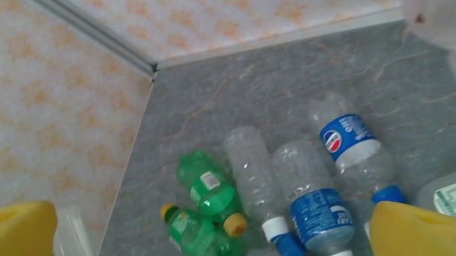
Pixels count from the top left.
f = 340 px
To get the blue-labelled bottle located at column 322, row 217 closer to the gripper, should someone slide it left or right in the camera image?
left
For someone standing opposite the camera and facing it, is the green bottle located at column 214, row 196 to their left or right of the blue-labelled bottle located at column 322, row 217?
right
